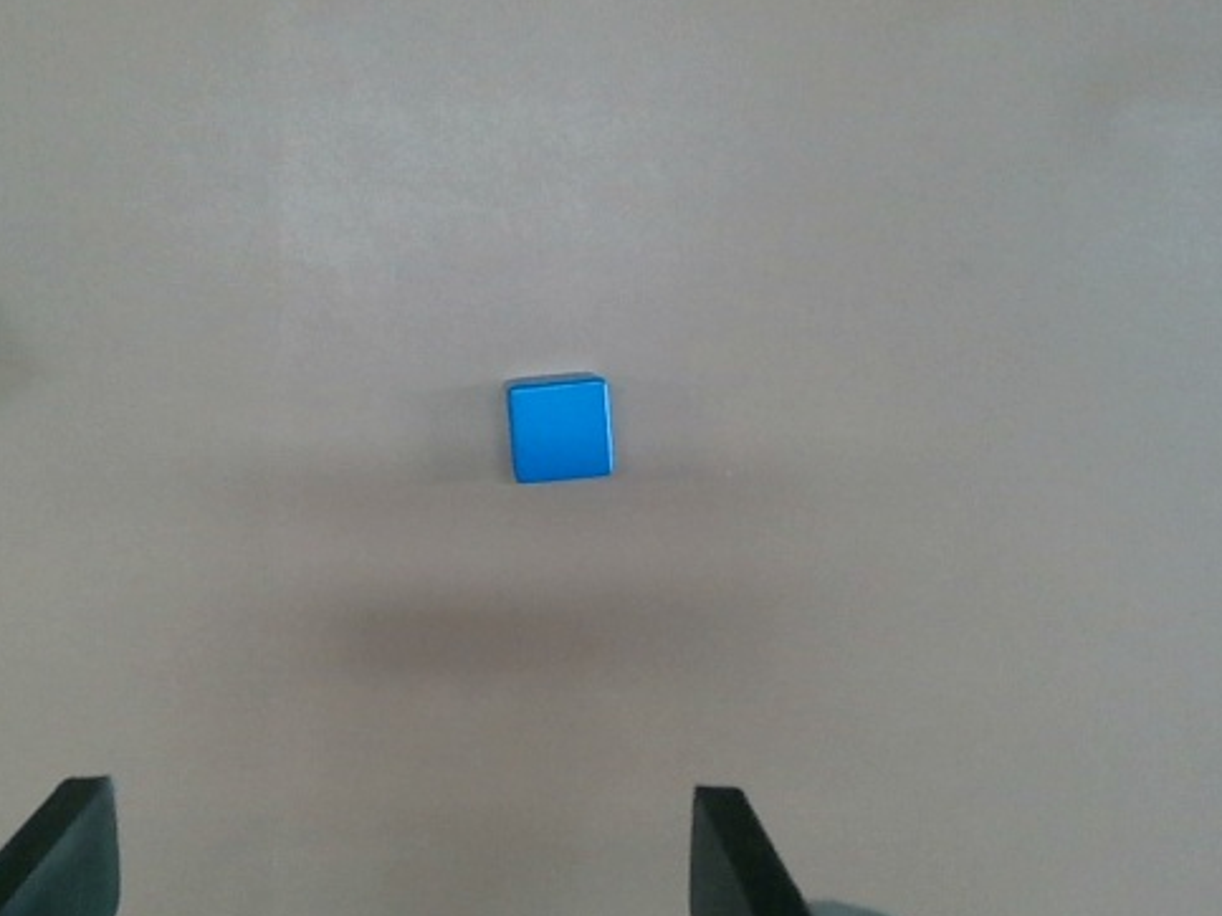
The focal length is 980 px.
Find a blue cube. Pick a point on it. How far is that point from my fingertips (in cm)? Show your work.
Where the fingertips would meet: pixel (412, 805), depth: about 16.4 cm
Blue cube: pixel (562, 408), depth: about 49.3 cm
Forward = object depth - fingertip depth = 49.3 - 16.4 = 32.9 cm
Right of the fingertips: about 5.4 cm
Down from the fingertips: about -8.0 cm
Distance = sqrt(forward^2 + right^2 + down^2) = sqrt(32.9^2 + 5.4^2 + (-8.0)^2) = 34.3 cm
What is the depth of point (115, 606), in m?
0.553
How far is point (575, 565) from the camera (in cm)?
55.1
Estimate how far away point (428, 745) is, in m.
0.567
